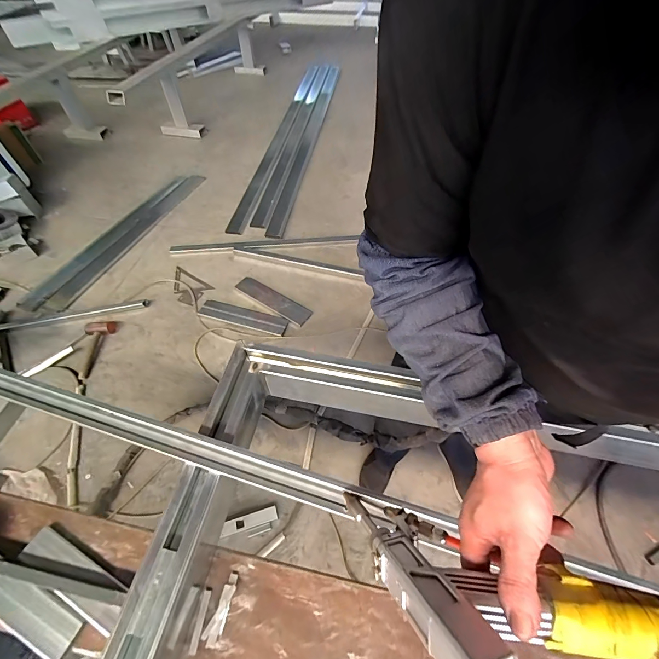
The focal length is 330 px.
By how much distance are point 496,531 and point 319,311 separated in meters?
1.352

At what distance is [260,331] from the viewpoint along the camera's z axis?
1.539 meters

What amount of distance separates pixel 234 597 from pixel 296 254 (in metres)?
1.609

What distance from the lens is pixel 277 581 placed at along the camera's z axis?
0.484 meters

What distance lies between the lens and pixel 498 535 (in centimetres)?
26.7

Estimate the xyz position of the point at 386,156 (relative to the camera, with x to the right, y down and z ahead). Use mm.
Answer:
(47, -145, 274)

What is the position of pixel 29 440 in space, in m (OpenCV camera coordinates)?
(-1.138, 0.422, 1.242)

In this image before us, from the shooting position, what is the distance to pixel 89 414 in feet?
1.668

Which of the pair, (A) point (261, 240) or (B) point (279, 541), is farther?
(A) point (261, 240)

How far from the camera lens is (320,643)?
44.2 centimetres

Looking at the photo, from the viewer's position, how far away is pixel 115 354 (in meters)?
1.484

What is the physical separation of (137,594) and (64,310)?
65.98 inches

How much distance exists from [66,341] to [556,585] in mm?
1859

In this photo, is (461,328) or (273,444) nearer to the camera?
(461,328)

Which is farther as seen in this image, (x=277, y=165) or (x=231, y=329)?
(x=277, y=165)

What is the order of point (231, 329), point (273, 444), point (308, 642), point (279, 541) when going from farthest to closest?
point (231, 329) > point (273, 444) > point (279, 541) > point (308, 642)

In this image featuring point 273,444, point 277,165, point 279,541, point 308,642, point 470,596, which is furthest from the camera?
point 277,165

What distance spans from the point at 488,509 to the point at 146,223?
228.3 cm

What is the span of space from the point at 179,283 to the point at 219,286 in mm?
222

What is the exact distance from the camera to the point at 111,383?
1.398m

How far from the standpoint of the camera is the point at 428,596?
26.4cm

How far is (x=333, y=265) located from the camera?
1827mm

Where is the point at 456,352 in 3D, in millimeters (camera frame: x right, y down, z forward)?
(122, 22, 317)
